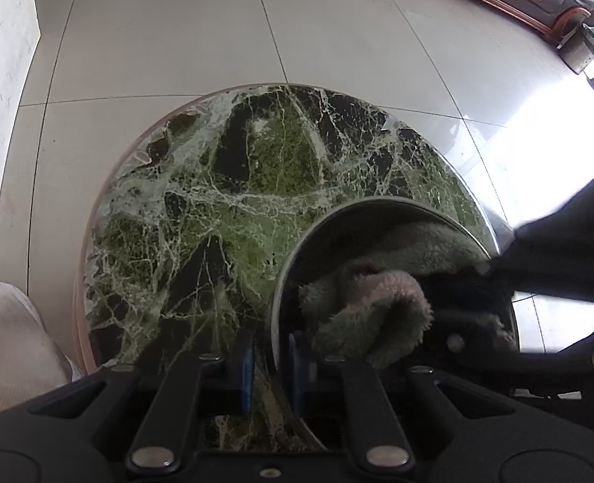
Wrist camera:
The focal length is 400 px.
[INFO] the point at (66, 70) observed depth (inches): 32.6
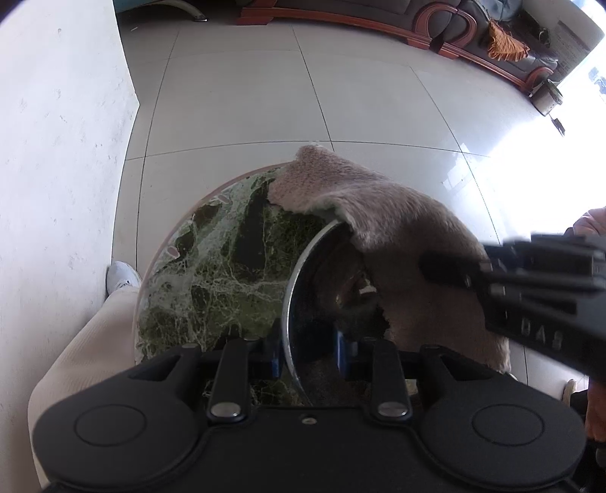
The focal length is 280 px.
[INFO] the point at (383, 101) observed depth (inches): 50.1
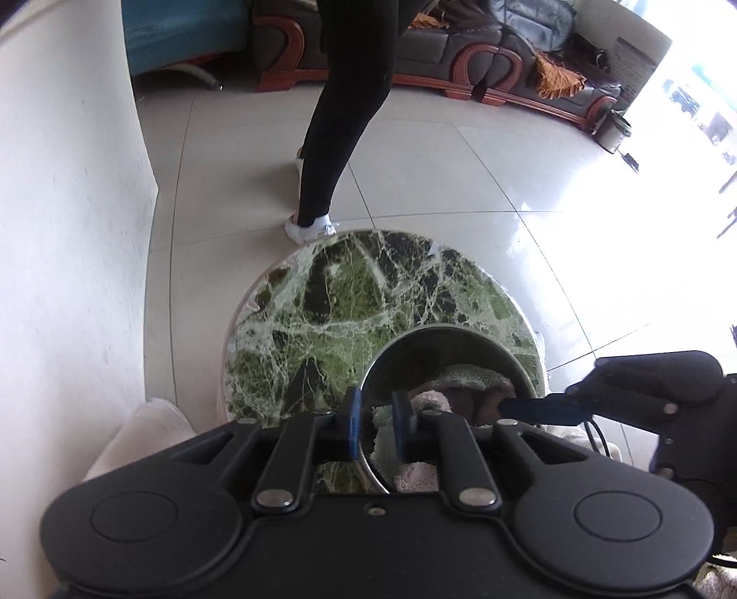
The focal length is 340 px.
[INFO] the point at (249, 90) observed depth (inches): 53.2
